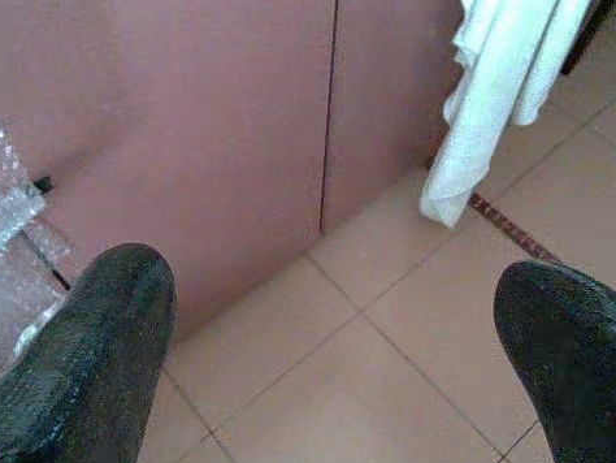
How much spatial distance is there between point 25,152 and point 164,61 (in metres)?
0.117

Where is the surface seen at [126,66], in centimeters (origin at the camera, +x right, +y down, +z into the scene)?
(-12.6, -11.4, 37.3)

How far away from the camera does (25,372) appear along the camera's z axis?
62 mm

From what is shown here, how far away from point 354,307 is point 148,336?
0.766 metres

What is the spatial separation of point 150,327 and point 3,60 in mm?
287

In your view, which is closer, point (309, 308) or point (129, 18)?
point (129, 18)

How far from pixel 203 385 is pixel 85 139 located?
49.3 centimetres

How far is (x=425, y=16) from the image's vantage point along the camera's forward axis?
24.05 inches

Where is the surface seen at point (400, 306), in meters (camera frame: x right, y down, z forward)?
(0.147, 0.120, 0.838)

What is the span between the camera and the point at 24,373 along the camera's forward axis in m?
0.062

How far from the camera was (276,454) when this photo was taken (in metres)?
0.731

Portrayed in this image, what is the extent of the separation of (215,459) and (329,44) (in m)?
0.564

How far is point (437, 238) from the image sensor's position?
2.925ft

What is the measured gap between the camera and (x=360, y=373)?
78.8 centimetres

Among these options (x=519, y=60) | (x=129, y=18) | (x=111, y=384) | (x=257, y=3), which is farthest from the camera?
(x=519, y=60)

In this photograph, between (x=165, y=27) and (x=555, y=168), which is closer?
(x=165, y=27)

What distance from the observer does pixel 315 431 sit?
0.748m

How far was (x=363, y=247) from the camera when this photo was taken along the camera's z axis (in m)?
0.886

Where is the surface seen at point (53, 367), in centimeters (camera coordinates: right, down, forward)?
(-3.0, 1.6, 6.2)

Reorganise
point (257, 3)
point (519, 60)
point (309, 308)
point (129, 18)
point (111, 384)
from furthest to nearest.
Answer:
point (309, 308)
point (519, 60)
point (257, 3)
point (129, 18)
point (111, 384)

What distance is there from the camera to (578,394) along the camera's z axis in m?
0.075

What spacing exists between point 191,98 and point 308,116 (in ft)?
0.572
